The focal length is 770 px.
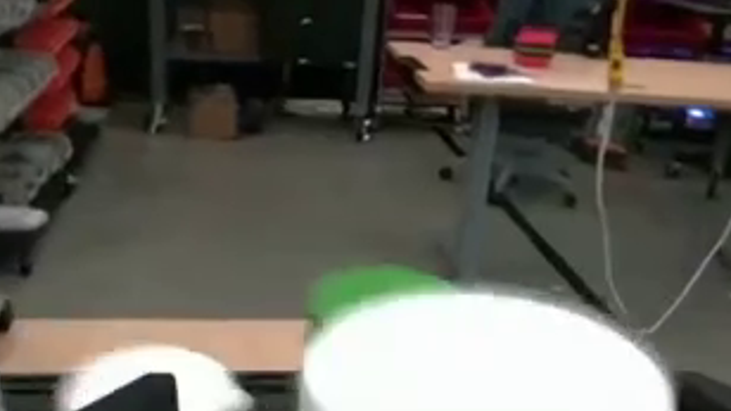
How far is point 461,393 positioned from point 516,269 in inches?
112.02

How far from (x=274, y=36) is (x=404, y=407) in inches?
165.32

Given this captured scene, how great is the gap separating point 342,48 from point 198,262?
1909 mm

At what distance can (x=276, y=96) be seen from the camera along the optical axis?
448.4cm

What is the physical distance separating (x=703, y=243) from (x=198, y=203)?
212.9cm

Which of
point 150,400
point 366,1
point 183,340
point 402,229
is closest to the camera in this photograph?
point 150,400

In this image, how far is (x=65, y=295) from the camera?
2375mm

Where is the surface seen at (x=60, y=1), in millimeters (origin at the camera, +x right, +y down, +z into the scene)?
(-1297, -862, 3302)

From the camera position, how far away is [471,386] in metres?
0.090

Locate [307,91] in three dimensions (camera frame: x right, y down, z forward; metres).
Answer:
(-0.339, -0.649, 4.502)

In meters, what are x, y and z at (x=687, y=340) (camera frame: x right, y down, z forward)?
(1.036, 0.438, 2.472)

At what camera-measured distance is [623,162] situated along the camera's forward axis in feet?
13.723

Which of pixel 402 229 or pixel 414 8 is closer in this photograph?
pixel 402 229

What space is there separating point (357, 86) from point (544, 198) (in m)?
1.260

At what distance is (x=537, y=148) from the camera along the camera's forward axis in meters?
3.690

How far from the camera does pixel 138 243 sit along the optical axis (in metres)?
2.790

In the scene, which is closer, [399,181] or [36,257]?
[36,257]

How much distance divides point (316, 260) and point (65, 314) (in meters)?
0.899

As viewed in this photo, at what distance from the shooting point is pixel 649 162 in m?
4.258

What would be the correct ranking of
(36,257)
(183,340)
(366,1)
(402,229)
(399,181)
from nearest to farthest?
(183,340), (36,257), (402,229), (399,181), (366,1)

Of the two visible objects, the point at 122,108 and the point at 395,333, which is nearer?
the point at 395,333

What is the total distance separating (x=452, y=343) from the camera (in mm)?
99

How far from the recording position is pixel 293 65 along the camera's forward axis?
168.77 inches
